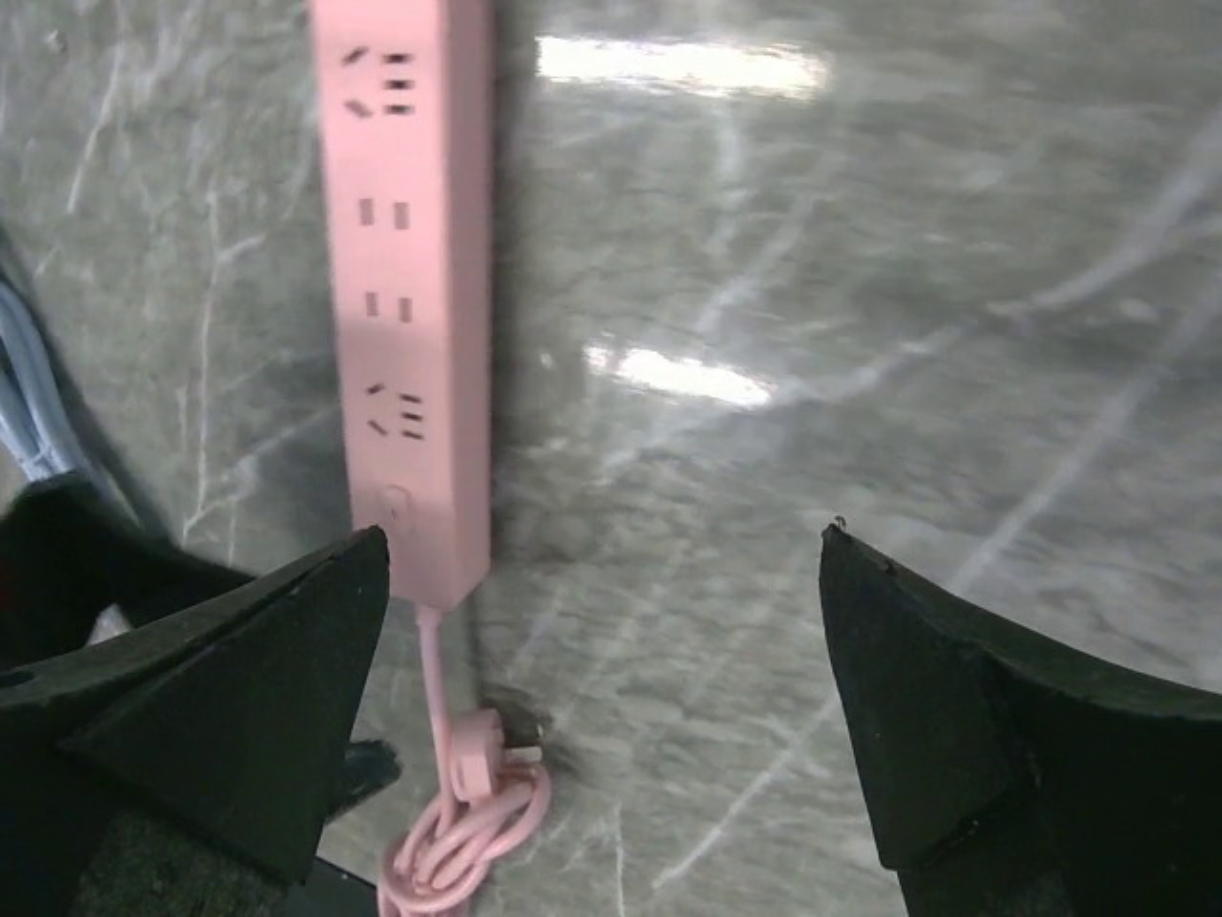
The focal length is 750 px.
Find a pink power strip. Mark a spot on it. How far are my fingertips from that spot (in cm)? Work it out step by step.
Where the fingertips would meet: pixel (598, 548), depth: about 14.9 cm
Pink power strip: pixel (405, 65), depth: about 20.3 cm
Ahead = object depth - fingertip depth = 20.3 - 14.9 = 5.4 cm
Right of the fingertips: about -5.4 cm
Down from the fingertips: about -12.4 cm
Straight-line distance = sqrt(ahead^2 + right^2 + down^2) = sqrt(5.4^2 + (-5.4)^2 + (-12.4)^2) = 14.6 cm
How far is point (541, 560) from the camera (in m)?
0.289
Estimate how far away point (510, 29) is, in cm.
21.6
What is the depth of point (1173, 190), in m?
0.172
